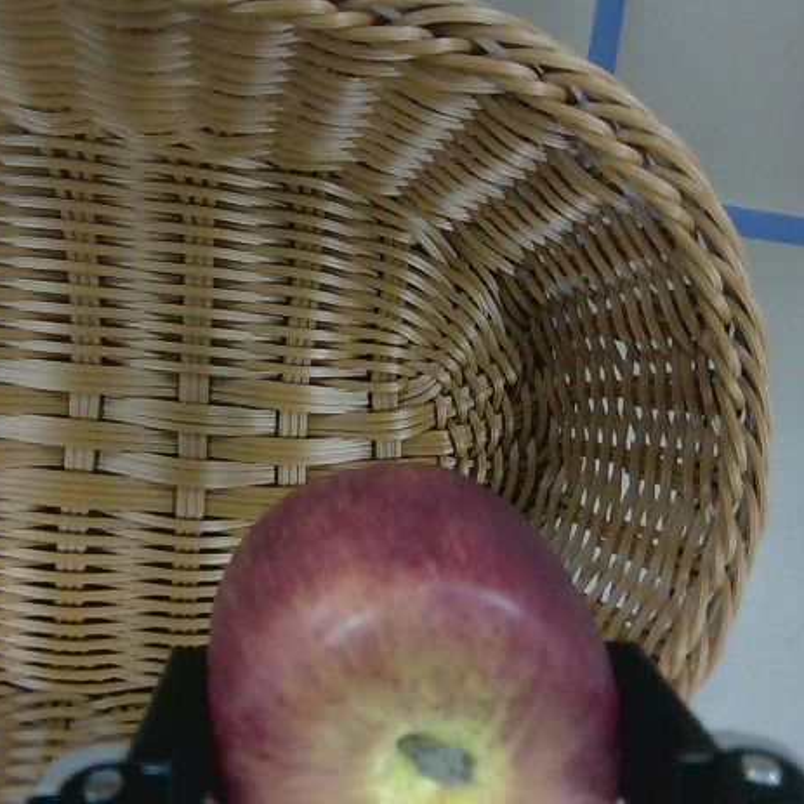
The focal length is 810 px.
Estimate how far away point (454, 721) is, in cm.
14.1
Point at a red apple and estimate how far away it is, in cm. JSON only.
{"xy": [405, 648], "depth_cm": 14.1}
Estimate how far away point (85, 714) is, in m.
0.246
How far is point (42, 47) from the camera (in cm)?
19.2
